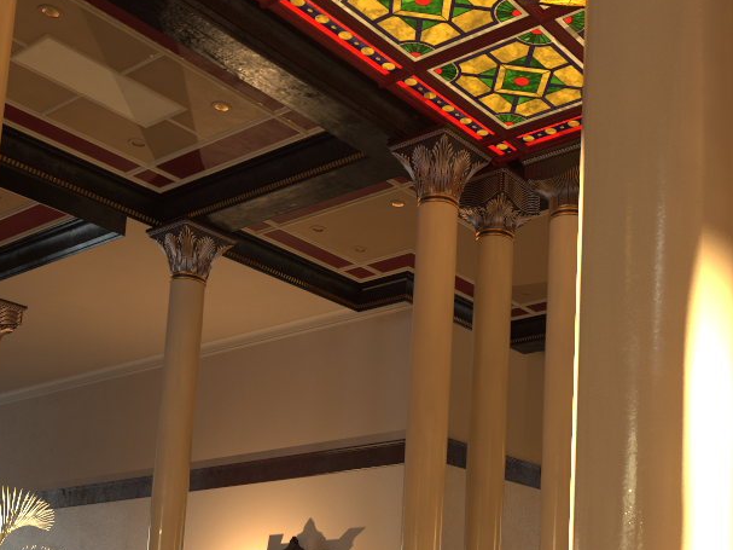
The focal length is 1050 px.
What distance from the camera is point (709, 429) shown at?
5.97 ft

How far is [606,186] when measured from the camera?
6.78 ft

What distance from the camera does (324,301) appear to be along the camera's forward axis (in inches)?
589

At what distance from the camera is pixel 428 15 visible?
335 inches

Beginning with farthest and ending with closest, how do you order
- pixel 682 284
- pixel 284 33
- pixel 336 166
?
1. pixel 336 166
2. pixel 284 33
3. pixel 682 284

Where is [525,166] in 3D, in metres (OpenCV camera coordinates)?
(1.40, -0.96, 9.74)

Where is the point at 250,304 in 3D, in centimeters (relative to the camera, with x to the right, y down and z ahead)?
(-158, 44, 1529)

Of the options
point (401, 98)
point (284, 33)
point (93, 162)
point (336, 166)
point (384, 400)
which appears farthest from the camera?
point (384, 400)

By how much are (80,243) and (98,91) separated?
306 cm

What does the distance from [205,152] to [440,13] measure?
3322mm

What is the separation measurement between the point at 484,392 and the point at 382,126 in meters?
2.42

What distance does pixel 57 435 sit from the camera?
19.4 meters

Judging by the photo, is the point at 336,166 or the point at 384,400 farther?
the point at 384,400

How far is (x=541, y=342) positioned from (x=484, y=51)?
6461mm

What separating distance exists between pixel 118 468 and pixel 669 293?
55.5 ft

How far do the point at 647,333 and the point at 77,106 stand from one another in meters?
9.14

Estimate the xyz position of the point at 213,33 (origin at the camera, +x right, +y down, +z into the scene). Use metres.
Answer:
(-1.09, -1.68, 8.53)

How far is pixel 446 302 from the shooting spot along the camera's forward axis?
9.11 metres

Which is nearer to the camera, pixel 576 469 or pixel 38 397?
pixel 576 469

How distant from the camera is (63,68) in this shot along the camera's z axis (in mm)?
9814

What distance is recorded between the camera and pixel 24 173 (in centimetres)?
1103

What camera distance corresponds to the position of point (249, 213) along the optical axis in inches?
449

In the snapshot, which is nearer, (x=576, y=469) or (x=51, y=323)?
(x=576, y=469)
